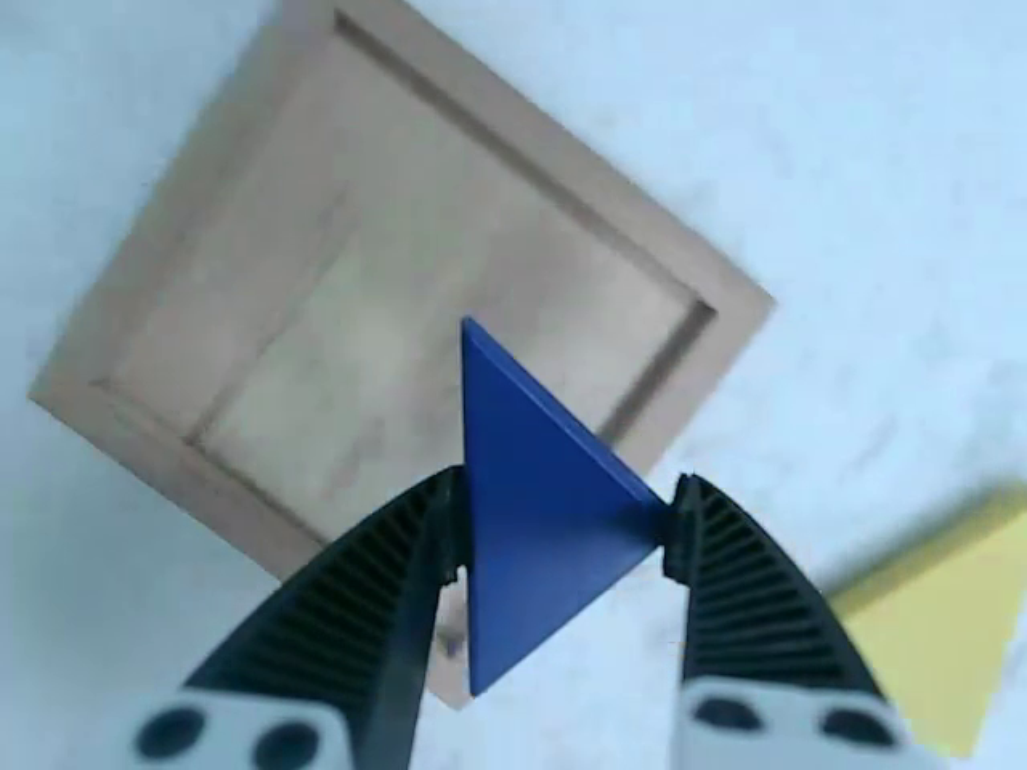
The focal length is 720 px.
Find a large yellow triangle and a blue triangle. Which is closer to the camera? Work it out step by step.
Large yellow triangle: pixel (928, 618), depth ≈ 17.1 cm
Blue triangle: pixel (565, 520), depth ≈ 11.6 cm
Compare the depths: 11.6 < 17.1
Answer: blue triangle
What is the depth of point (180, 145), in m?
0.16
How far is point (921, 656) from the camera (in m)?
0.17
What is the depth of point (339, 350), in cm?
16.7
